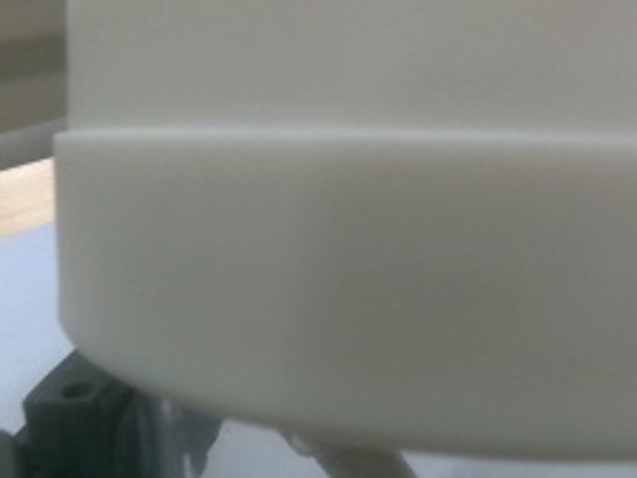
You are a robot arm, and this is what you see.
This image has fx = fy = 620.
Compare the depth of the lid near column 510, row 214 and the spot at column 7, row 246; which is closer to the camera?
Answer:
The lid near column 510, row 214
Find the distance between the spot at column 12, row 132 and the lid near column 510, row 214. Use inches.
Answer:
~57.4 in
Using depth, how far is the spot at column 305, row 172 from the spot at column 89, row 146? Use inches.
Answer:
~1.1 in
